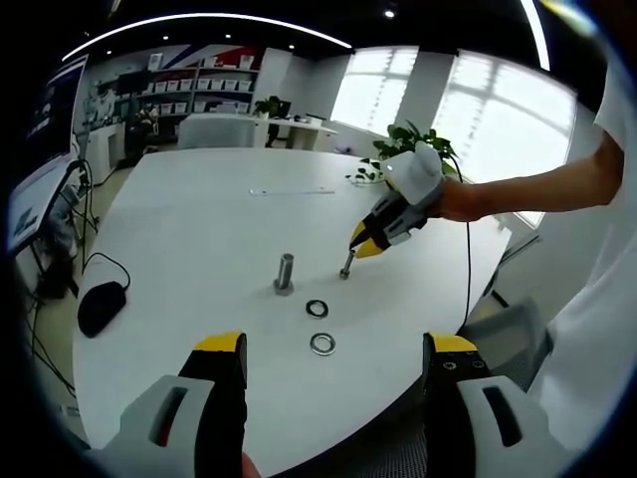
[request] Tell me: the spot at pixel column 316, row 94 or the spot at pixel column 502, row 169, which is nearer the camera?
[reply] the spot at pixel column 502, row 169
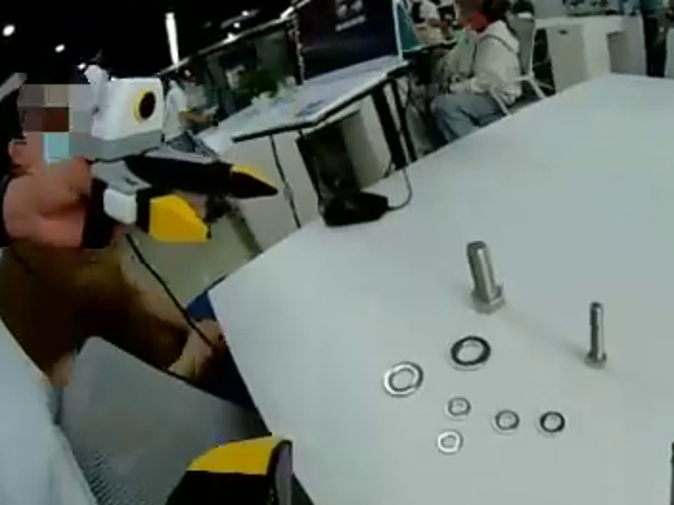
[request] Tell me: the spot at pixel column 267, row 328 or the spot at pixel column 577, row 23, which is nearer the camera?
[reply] the spot at pixel column 267, row 328
